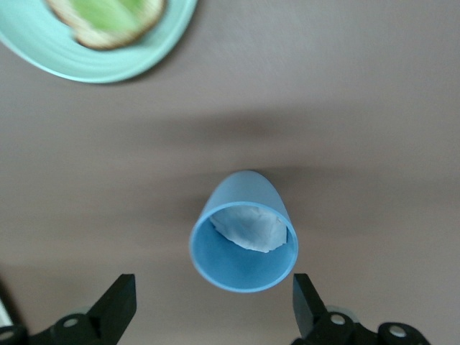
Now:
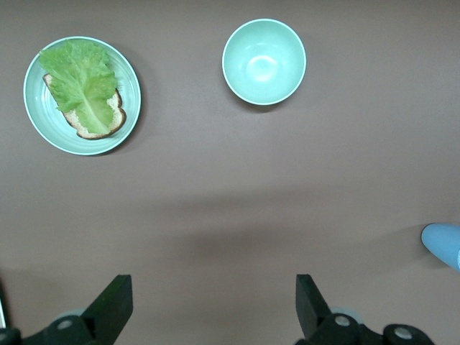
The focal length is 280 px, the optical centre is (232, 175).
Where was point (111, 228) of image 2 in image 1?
[149, 211]
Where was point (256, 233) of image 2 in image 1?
[395, 225]
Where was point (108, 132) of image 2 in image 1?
[133, 29]
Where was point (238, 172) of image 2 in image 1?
[384, 118]
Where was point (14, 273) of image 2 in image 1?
[11, 268]
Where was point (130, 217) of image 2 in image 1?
[180, 194]
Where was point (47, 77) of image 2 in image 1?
out of view
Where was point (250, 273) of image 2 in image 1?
[373, 283]
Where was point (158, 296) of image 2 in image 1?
[225, 307]
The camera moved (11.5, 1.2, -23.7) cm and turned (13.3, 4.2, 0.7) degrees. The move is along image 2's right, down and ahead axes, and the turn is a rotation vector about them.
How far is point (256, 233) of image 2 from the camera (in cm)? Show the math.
Match in image 1: (395, 225)
Lens distortion: small
Corrected for the turn = (395, 225) rotated by (-13.3, -4.2, -0.7) degrees = (380, 291)
Parallax in x = 380 - 256 = 124 px
Pixels from centre = 380 - 232 = 148 px
Depth = (focal length * move right - pixels from centre * move ahead) / parallax = (280 * 11.5 - 148 * (-23.7)) / 124 = (3220 - (-3507.6)) / 124 = 6727.6 / 124 = 54.3 cm
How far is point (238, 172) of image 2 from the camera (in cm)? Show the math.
Match in image 1: (384, 118)
Lens distortion: small
Corrected for the turn = (384, 118) rotated by (-13.3, -4.2, -0.7) degrees = (355, 183)
Parallax in x = 355 - 238 = 117 px
Pixels from centre = 355 - 232 = 123 px
Depth = (focal length * move right - pixels from centre * move ahead) / parallax = (280 * 11.5 - 123 * (-23.7)) / 117 = (3220 - (-2915.1)) / 117 = 6135.1 / 117 = 52.4 cm
